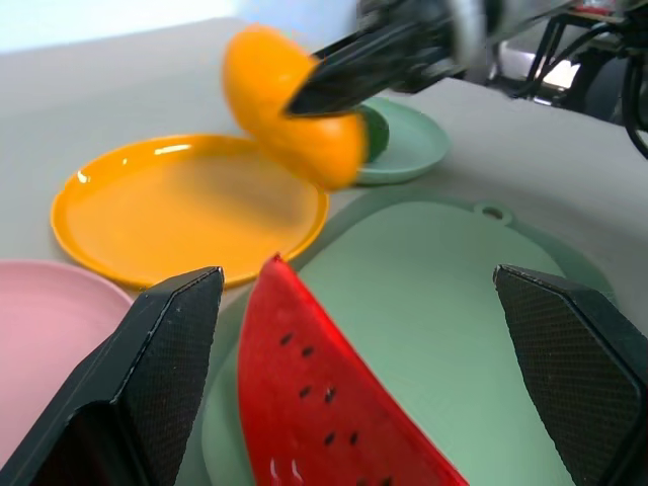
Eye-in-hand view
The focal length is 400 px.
What is the direct line distance between the surface at (13, 48) and the surface at (333, 96), in cm? A rough figure will do. Leave out the unit.
61
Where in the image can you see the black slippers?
not found
Where in the image can you see a round green fruit?
(374, 131)
